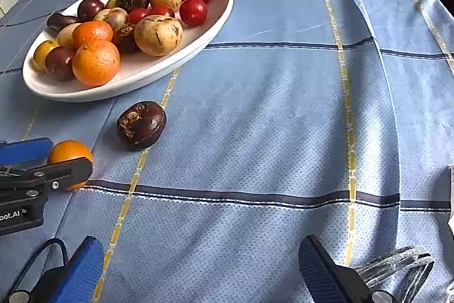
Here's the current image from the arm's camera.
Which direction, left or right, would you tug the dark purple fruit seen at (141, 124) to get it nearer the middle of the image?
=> Right.
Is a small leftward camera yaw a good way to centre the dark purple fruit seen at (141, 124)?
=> Yes.
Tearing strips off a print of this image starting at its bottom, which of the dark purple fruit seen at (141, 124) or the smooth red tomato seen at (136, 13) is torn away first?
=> The dark purple fruit.
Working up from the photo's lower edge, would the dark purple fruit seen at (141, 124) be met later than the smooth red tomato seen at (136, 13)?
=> No.
